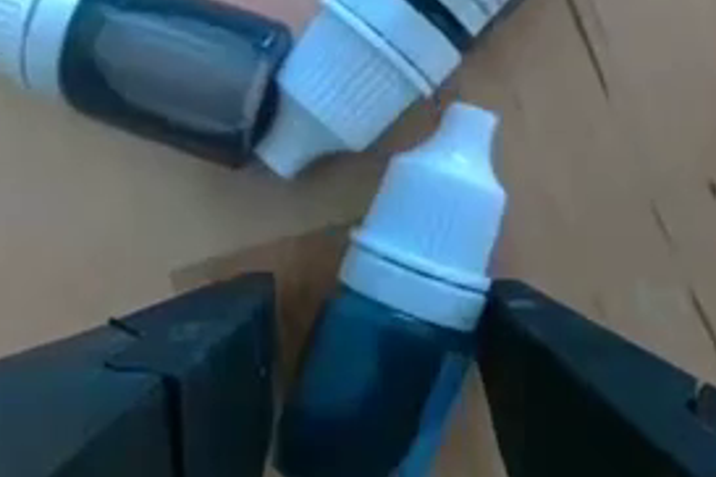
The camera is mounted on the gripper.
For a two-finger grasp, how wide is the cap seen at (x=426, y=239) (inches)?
Around 0.6 inches across.
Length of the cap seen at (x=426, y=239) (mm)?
It comes to about 26 millimeters.
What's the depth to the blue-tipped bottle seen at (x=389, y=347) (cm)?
9.7 centimeters.
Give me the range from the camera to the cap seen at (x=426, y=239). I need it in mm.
98 millimeters from the camera.
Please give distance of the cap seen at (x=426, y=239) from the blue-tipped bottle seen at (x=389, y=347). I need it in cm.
That's roughly 1.3 centimeters.
